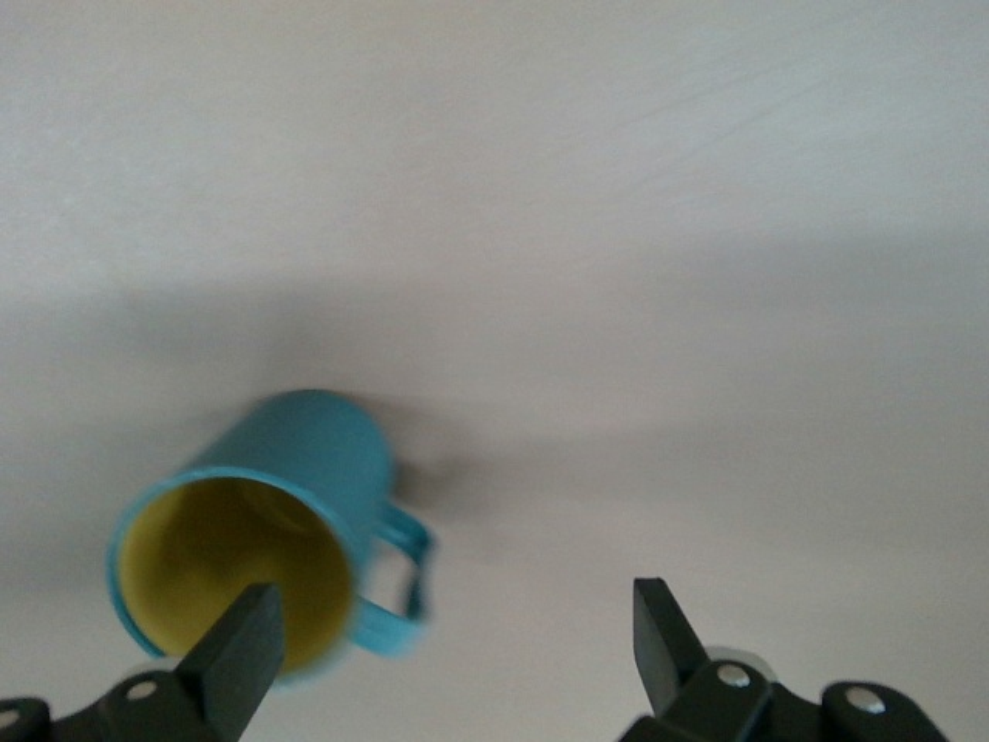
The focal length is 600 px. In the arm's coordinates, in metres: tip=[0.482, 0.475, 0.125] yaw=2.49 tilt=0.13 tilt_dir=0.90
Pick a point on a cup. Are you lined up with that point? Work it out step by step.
Cup: pixel (214, 534)
Where the gripper would land: (473, 433)
Error right in the picture ≈ -0.104 m
Error up in the picture ≈ -0.022 m
Picture right, in the arm's axes = (cos(yaw), sin(yaw)) = (cos(2.49), sin(2.49)) = (-0.795, 0.606)
Picture up, in the arm's axes = (-sin(yaw), cos(yaw)) = (-0.606, -0.795)
Move = error right × picture right + error up × picture up = -0.104 × (-0.795, 0.606) + (-0.022) × (-0.606, -0.795) = (0.096, -0.046) m
New position = tip + move = (0.482, 0.475) + (0.096, -0.046) = (0.578, 0.429) m
Length of the move = √(0.096² + (-0.046)²) = 0.106 m
Lined up (within 0.02 m)? 0.106 ≥ 0.02, so no
